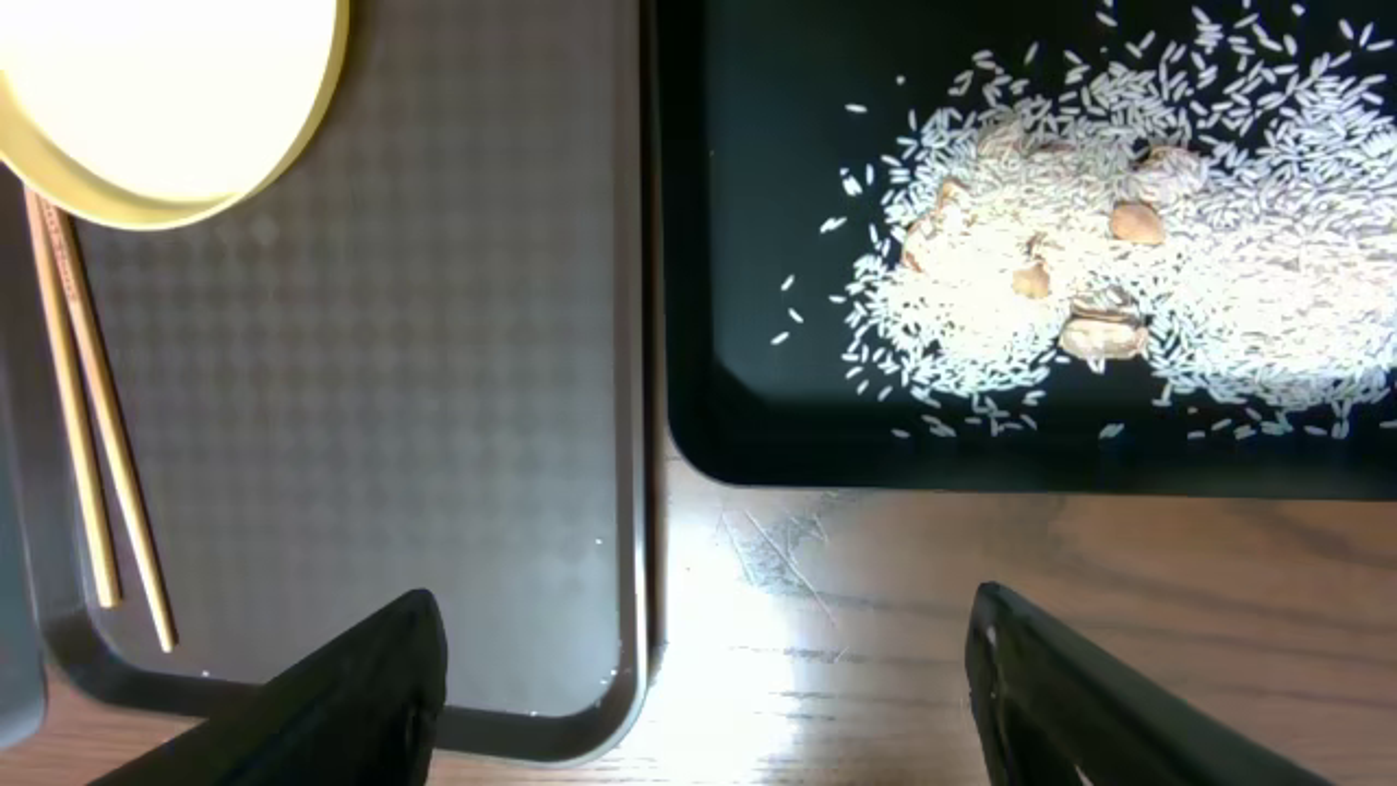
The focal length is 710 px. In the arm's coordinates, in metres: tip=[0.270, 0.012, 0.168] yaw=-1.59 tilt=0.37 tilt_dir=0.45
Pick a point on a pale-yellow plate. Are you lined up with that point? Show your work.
Pale-yellow plate: pixel (166, 94)
Going straight down, the gripper lands at: (775, 436)
Error right in the image ≈ -0.253 m
Error up in the image ≈ 0.137 m
Image right, in the arm's axes = (cos(yaw), sin(yaw)) = (cos(-1.59), sin(-1.59)) = (-0.019, -1.000)
Image up, in the arm's axes = (-sin(yaw), cos(yaw)) = (1.000, -0.019)
Move = error right × image right + error up × image up = -0.253 × (-0.019, -1.000) + 0.137 × (1.000, -0.019) = (0.142, 0.250) m
New position = tip + move = (0.270, 0.012) + (0.142, 0.250) = (0.412, 0.262) m
Distance to move = √(0.142² + 0.250²) = 0.288 m
Lined up (within 0.02 m)? 0.288 ≥ 0.02, so no
